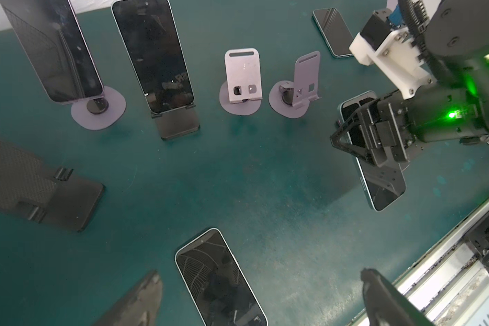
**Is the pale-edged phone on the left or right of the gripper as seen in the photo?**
left

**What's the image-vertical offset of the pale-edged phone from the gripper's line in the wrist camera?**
down by 219 mm

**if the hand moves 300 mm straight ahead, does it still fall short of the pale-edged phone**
no

